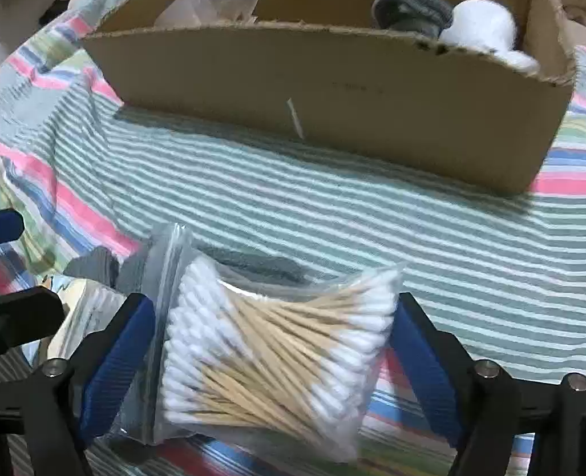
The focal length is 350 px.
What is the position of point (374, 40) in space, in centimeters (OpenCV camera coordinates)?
(2.7, -6.2, 9.8)

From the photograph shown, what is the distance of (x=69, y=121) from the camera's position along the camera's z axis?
201 millimetres

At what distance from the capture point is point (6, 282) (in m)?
0.162

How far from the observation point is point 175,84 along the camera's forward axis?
0.167 m

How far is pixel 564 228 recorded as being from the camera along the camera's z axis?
0.120 metres

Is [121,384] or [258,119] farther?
[258,119]

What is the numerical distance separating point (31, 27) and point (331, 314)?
6.348 ft

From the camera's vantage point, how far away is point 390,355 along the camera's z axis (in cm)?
12.7

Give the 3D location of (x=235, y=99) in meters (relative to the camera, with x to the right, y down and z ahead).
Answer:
(-0.028, -0.067, 0.160)

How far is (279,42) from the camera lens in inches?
4.52

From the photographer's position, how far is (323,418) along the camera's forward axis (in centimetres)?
9.6

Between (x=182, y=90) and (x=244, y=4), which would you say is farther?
(x=244, y=4)

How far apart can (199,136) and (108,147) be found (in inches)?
2.59

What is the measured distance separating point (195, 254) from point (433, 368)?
0.290 feet

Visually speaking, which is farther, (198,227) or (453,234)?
(198,227)

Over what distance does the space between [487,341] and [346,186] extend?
0.087 metres

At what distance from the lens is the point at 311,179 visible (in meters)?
0.154

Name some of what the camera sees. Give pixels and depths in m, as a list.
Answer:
- white sock (484,25): 0.135 m
